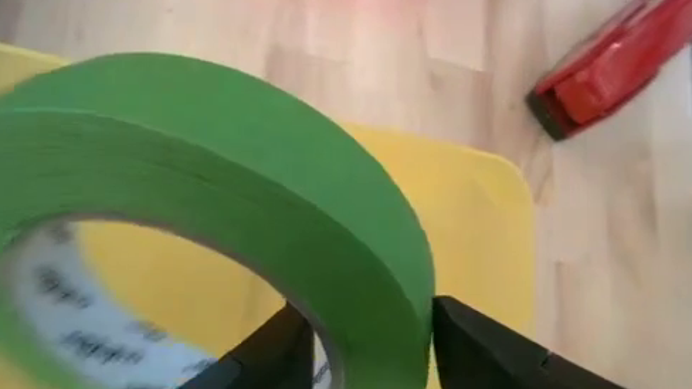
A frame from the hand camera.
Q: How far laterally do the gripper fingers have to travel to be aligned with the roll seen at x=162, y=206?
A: About 40 mm left.
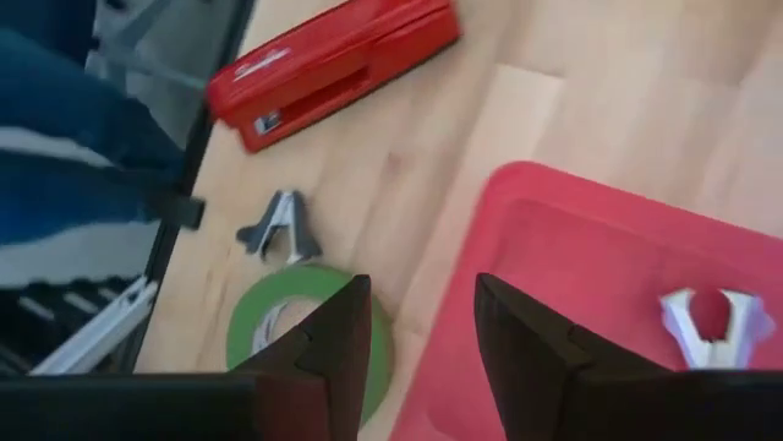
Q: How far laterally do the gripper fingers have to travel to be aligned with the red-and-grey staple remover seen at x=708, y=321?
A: About 172 mm right.
